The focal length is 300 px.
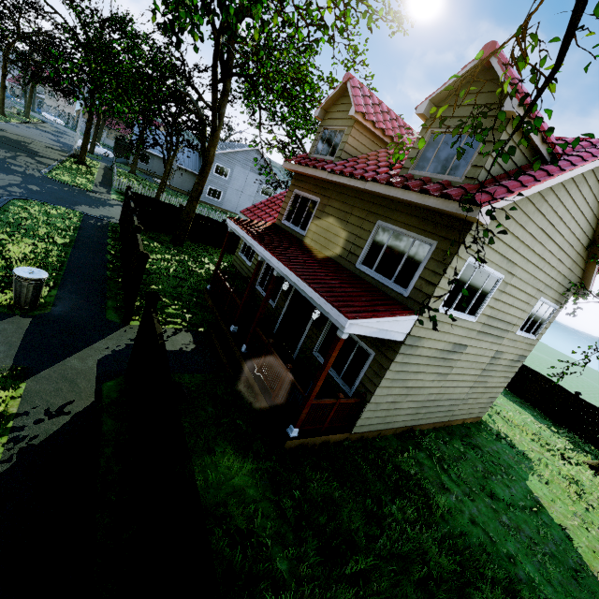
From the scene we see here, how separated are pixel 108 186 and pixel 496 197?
97.7ft

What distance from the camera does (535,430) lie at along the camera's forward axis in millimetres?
14156

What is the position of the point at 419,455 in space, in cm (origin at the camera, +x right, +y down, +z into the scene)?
(345, 447, 859)

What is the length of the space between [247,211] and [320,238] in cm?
789

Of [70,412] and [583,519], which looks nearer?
[70,412]

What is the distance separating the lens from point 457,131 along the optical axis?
183 inches

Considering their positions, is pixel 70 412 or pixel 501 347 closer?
pixel 70 412

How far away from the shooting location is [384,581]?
489 centimetres

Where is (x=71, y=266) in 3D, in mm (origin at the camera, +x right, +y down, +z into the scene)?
(-8085, -1179, 10625)

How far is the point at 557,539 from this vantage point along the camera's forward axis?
25.3ft

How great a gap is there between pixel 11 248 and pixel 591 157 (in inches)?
652

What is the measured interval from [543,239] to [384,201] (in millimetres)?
4230

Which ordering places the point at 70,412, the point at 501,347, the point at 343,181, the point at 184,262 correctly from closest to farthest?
the point at 70,412
the point at 343,181
the point at 501,347
the point at 184,262

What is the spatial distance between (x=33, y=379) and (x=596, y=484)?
18.6m

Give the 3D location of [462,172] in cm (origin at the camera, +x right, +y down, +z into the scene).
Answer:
(358, -278, 656)

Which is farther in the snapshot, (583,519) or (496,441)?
(496,441)

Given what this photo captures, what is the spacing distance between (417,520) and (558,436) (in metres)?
13.2

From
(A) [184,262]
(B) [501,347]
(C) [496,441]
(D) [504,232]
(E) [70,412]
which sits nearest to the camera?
(D) [504,232]

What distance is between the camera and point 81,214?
1648 cm

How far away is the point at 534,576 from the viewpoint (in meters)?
6.36

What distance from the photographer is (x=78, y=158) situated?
29.8 metres

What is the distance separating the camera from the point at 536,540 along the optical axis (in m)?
7.18

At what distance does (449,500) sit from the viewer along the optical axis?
7.40 metres
